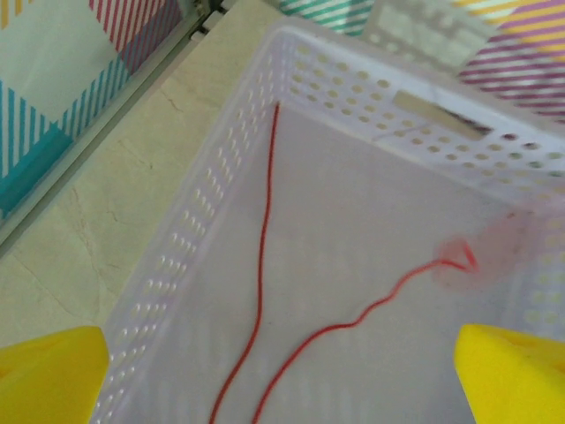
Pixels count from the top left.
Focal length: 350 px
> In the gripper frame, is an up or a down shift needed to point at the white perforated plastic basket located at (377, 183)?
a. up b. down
b
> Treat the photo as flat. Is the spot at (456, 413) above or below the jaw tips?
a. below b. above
a
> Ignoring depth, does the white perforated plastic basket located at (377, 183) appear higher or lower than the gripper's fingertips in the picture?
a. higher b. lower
a
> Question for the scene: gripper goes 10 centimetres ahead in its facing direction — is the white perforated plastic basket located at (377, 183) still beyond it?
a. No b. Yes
b
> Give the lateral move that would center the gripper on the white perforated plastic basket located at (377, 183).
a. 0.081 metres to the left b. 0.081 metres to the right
b
